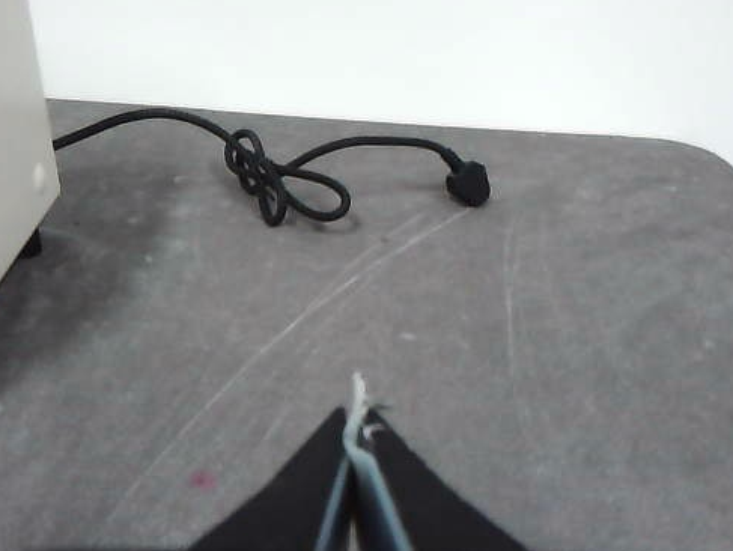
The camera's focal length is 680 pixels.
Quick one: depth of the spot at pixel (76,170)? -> 0.551 metres
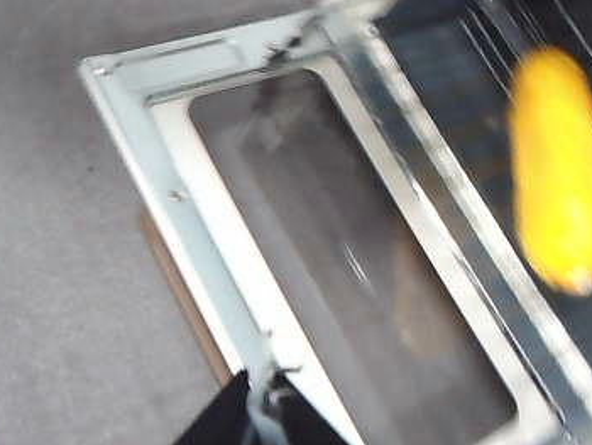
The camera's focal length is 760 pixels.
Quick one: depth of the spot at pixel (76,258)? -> 0.369 metres
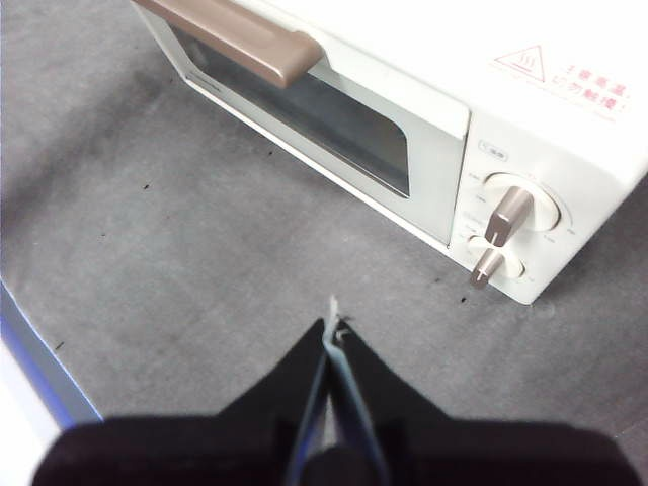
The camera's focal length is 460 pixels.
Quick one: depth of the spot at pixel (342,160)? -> 0.326 metres
